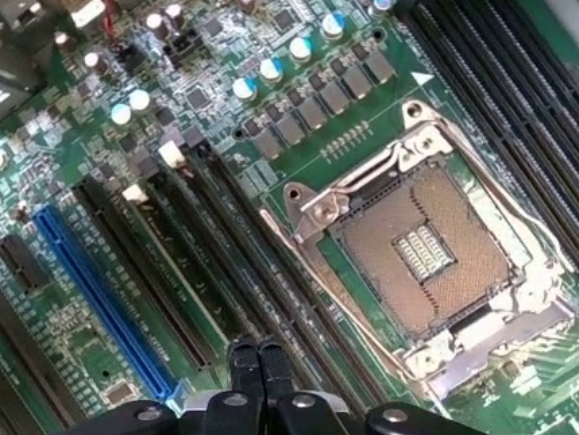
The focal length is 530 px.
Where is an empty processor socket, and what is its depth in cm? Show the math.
Pixel: (428, 251)
Endpoints: (381, 189), (468, 313)
Size in the image = sqrt((468 - 381)^2 + (313 - 189)^2) = 151 px
Actual size: about 5.8 cm
Depth = focal length * actual size / size in the image = 530 * 5.8 / 151 = 20.4 cm
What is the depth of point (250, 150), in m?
0.213
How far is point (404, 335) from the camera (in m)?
0.206
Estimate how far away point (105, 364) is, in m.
0.222
